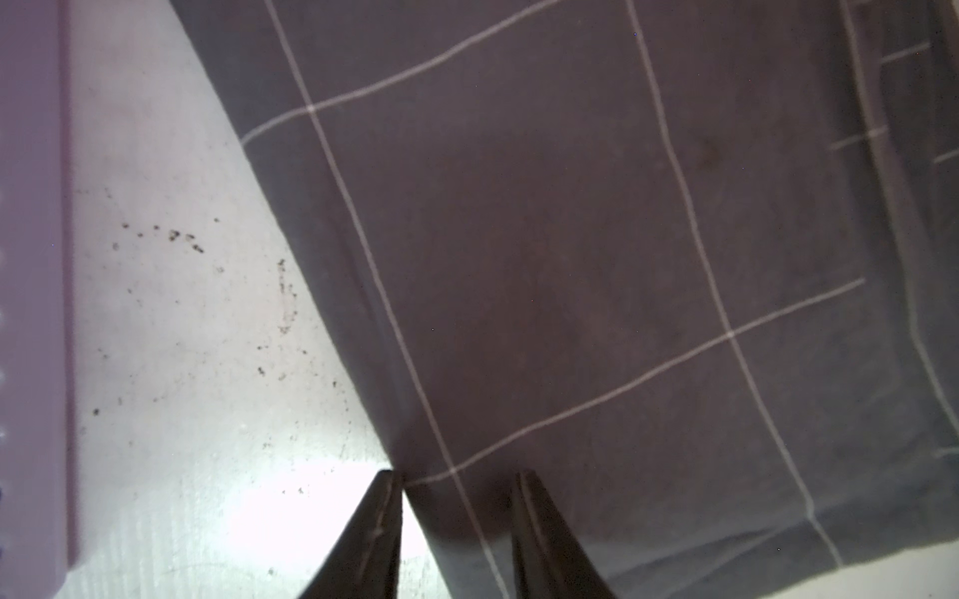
[request] Suppose you drive the end effector forward by 1.2 cm. Would you still come up short of the pillowcase at (571, 232)?
[reply] yes
[request] The pillowcase at (571, 232), relative to the gripper: left side or right side?
[reply] It's right for the pillowcase at (571, 232).
